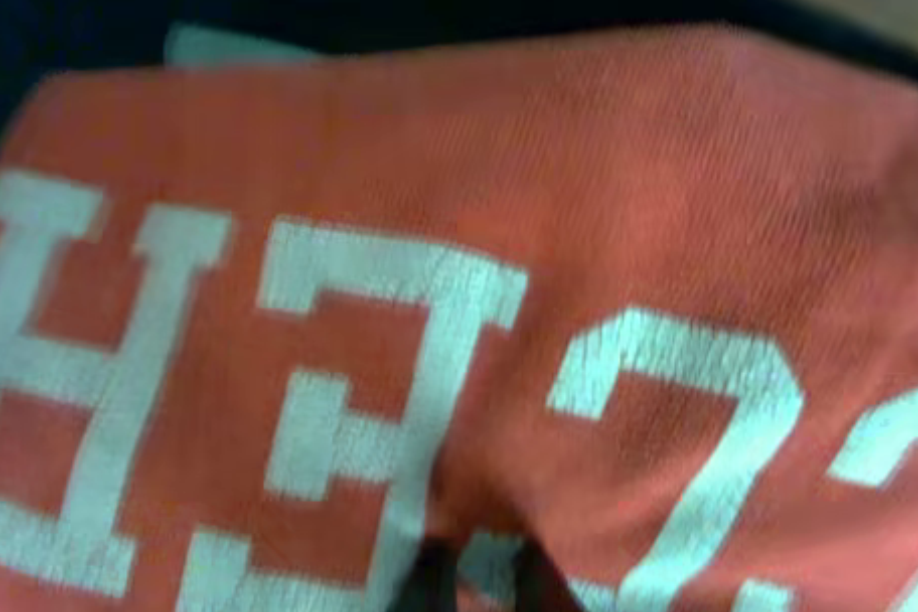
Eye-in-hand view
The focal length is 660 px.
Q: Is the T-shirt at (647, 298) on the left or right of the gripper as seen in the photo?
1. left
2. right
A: 2
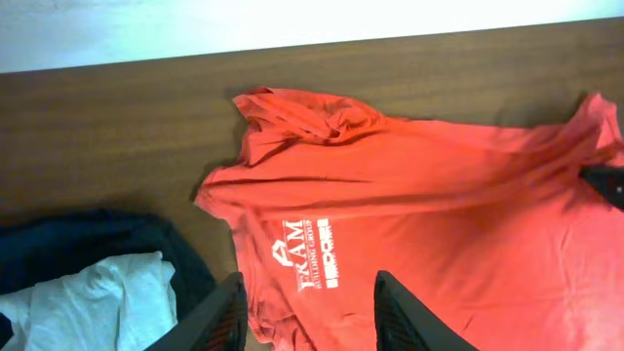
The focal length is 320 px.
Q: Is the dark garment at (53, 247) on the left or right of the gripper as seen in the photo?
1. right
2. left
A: 2
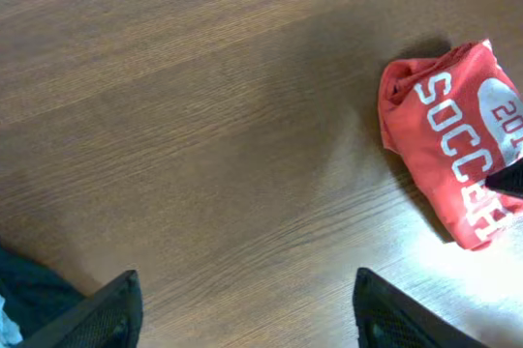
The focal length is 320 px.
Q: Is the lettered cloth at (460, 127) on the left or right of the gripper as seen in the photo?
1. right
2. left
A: 1
